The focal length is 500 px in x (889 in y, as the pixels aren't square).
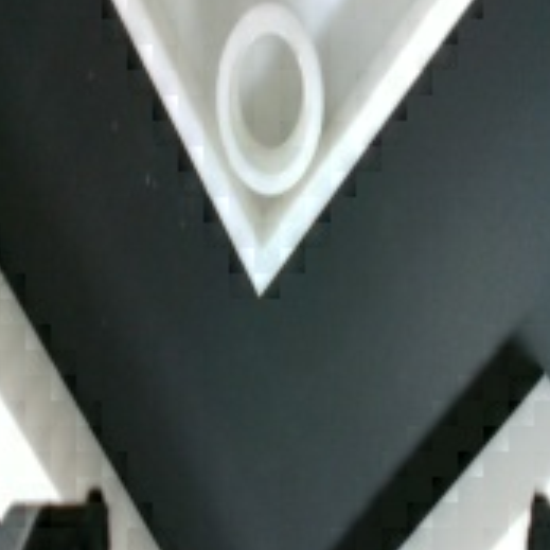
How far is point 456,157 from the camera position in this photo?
7.23 inches

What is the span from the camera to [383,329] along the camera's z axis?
7.64 inches

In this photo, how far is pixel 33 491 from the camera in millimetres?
173

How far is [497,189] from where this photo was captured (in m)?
0.186

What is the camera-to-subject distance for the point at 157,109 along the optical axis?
0.587 ft

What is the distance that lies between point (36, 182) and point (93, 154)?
22 mm

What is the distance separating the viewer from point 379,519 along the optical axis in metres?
0.208

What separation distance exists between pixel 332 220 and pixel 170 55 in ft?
0.226

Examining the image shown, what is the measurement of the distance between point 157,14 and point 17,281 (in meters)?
0.081

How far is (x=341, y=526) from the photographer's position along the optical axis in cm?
20.8

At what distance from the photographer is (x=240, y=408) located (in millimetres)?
198

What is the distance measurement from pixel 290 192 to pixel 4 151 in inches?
4.06

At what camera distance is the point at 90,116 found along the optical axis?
178 millimetres

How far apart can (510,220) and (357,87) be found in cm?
6.7

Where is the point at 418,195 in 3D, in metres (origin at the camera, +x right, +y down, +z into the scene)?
(0.053, -0.017, 0.186)

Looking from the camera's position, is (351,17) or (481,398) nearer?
(351,17)

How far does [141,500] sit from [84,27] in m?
0.105

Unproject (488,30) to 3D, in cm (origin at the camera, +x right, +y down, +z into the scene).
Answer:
(7.5, -4.9, 17.7)

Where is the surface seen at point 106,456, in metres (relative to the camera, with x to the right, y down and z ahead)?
(-0.067, 0.040, 0.201)
